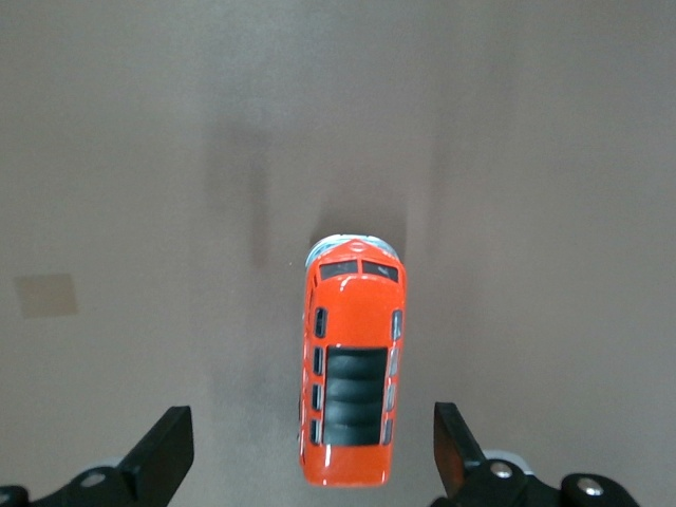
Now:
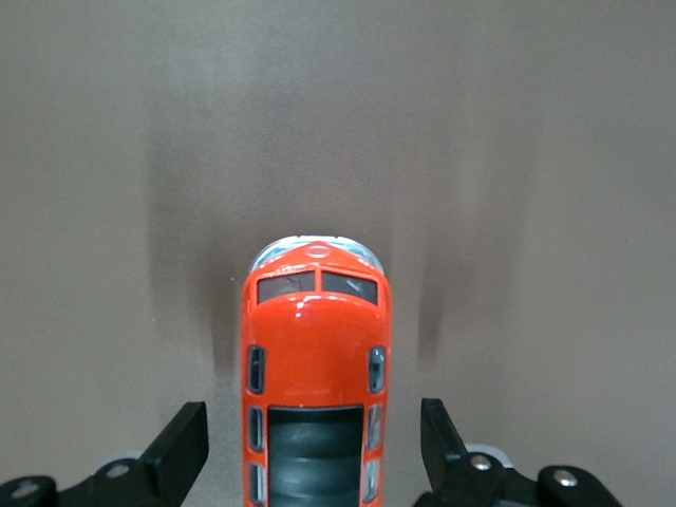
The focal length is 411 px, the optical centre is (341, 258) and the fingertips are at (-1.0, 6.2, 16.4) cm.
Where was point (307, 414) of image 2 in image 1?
[352, 351]
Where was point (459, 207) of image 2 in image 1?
[454, 215]
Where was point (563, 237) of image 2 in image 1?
[530, 239]
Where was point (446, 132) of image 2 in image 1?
[447, 162]
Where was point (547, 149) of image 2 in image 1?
[520, 176]
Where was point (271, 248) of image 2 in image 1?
[322, 243]
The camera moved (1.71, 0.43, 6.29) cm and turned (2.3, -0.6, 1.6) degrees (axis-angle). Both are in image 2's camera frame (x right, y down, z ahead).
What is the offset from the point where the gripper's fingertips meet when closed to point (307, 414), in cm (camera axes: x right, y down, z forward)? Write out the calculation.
Match in image 1: (352, 351)
Lens distortion: small
With the camera's turn undone = (352, 351) rotated by (-2.3, 0.6, -1.6) degrees = (359, 368)
Parallax in x = 359 − 307 = 52 px
Pixels from centre = 359 − 341 = 18 px
Depth = (focal length × move right − pixels from centre × move ahead) / parallax = (411 × 1.71 − 18 × 6.29) / 52 = (702.81 − 113.22) / 52 = 589.59 / 52 = 11.3 cm
Right of the camera = (x − centre x) × depth / focal length = (307 − 341) × 11.3 / 411 = -0.9 cm
Down from the camera = (y − centre y) × depth / focal length = (414 − 258) × 11.3 / 411 = 4.3 cm
From the fingertips = (right, down, depth) − fingertips = (-0.9, 4.3, 11.3) − (-1.0, 6.2, 16.4) = (0.1, -1.9, -5.1) cm
Between the fingers? no
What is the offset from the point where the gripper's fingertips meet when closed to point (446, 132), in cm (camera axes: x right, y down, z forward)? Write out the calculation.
Match in image 1: (447, 162)
Lens distortion: small
With the camera's turn undone = (447, 162) rotated by (-2.3, 0.6, -1.6) degrees = (448, 176)
Parallax in y = 176 − 132 = 44 px
Pixels from centre = 176 − 258 = -82 px
Depth = (focal length × move down − pixels from centre × move ahead) / parallax = (411 × 0.43 − (-82) × 6.29) / 44 = (176.73 − (-515.78)) / 44 = 692.51 / 44 = 15.7 cm
Right of the camera = (x − centre x) × depth / focal length = (446 − 341) × 15.7 / 411 = 4.0 cm
Down from the camera = (y − centre y) × depth / focal length = (132 − 258) × 15.7 / 411 = -4.8 cm
From the fingertips = (right, down, depth) − fingertips = (4.0, -4.8, 15.7) − (-1.0, 6.2, 16.4) = (5.0, -11.0, -0.7) cm
Between the fingers? no
